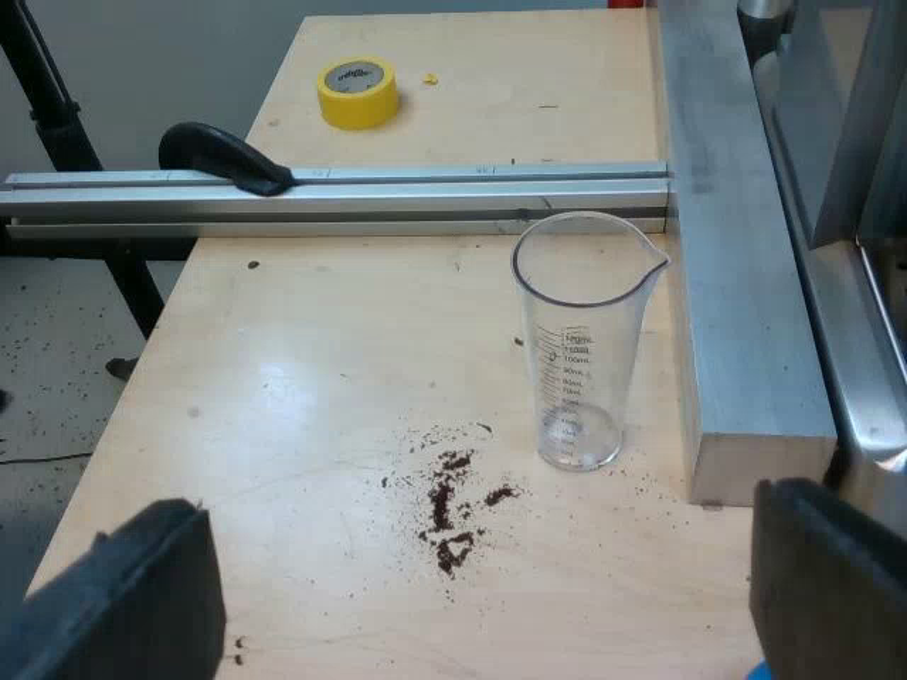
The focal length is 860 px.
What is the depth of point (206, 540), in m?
0.116
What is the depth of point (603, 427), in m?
0.368
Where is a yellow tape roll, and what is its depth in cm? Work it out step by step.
Position in the image: (357, 88)
Edge pixels: (320, 99), (395, 88)
Size in the image = √((395 - 320)² + (99 - 88)²) = 76 px
True size ≈ 5.2 cm
Depth = focal length × true size / size in the image = 860 × 5.2 / 76 = 58.8 cm
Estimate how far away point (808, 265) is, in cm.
39.5
